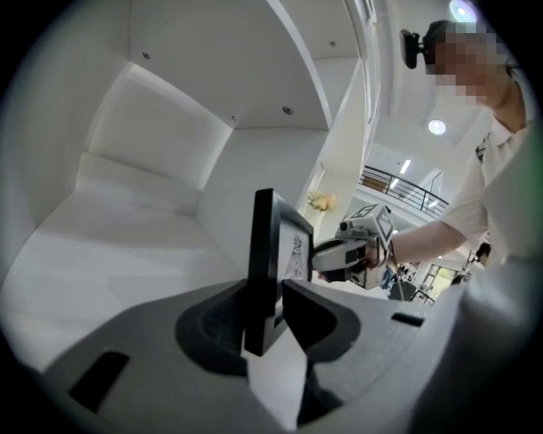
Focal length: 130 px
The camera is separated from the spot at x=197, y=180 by twenty-eight centimetres.
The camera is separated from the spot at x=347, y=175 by seventy-two centimetres.
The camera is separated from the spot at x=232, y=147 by twenty-four centimetres.
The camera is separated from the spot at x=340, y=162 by sixty-three centimetres.
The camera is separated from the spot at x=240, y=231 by nineteen centimetres.
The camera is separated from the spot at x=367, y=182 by three hundred ninety-four centimetres.
